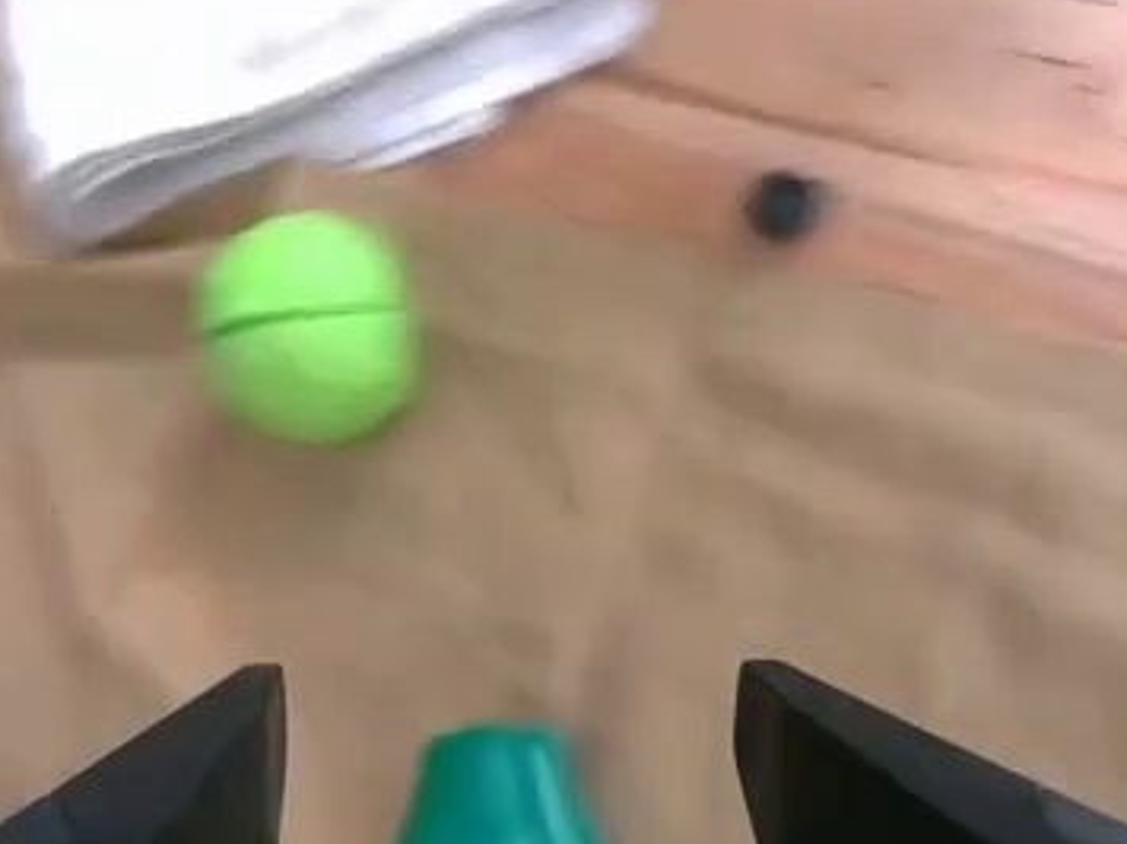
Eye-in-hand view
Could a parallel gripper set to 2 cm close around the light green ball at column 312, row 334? no
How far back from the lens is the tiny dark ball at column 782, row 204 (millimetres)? roughly 219 mm
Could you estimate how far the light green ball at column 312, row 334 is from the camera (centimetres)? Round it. roughly 22 cm
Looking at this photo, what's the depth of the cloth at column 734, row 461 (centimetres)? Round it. roughly 23 cm
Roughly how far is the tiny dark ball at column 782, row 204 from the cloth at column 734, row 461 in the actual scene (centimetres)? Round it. roughly 6 cm
